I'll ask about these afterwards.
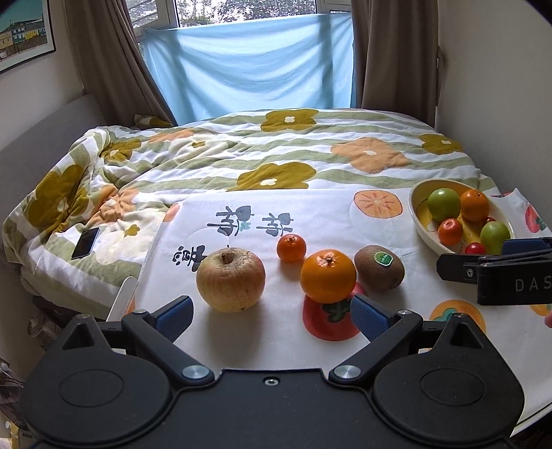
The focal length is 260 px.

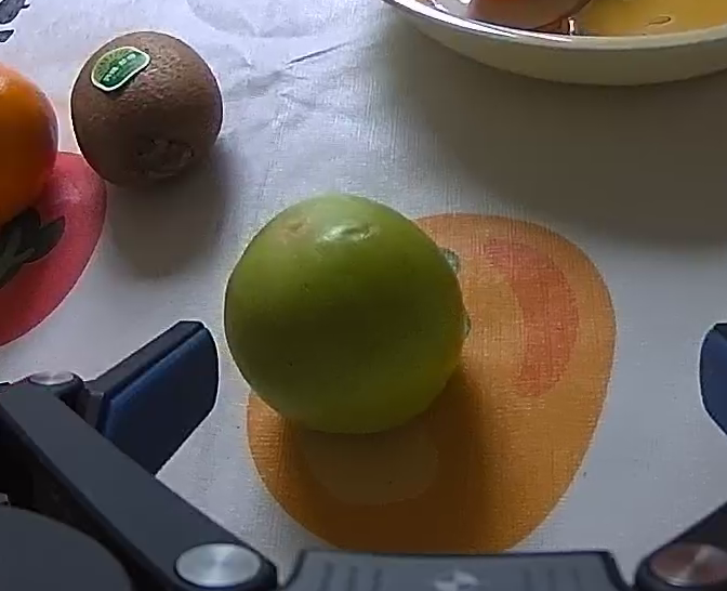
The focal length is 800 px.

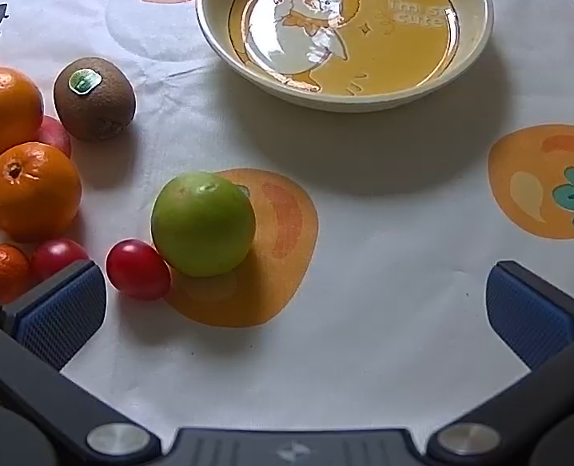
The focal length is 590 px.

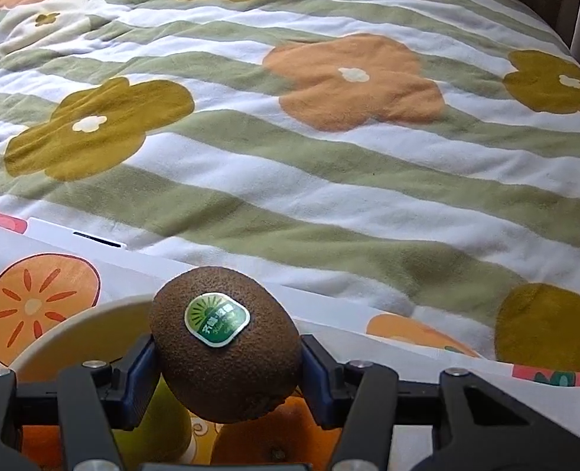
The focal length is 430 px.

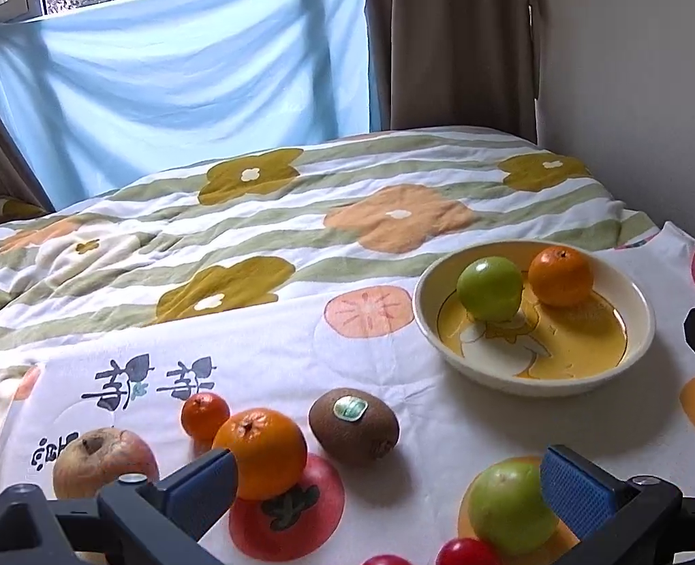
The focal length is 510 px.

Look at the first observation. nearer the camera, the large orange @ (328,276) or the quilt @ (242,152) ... The large orange.
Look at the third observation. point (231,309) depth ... 311 mm.
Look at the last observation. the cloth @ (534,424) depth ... 328 mm.
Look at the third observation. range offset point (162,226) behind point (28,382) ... 225 mm.
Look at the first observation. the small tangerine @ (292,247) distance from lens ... 313 mm.
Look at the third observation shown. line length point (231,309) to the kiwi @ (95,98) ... 148 mm.
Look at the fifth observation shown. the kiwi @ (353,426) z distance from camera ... 306 mm.
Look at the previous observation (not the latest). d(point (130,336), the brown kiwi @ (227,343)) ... 103 mm.
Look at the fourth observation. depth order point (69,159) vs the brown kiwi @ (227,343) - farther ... Point (69,159).
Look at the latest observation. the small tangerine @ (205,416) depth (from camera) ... 343 mm.
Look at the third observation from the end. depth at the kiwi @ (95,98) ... 335 mm.
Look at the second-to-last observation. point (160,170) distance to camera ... 529 mm.
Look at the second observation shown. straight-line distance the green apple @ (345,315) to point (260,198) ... 93 mm.
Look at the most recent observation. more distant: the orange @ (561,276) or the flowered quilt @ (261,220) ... The flowered quilt.
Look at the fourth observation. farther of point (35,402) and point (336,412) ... Point (336,412).
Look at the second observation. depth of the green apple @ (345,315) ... 163 mm.
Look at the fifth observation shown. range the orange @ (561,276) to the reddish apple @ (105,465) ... 373 mm.
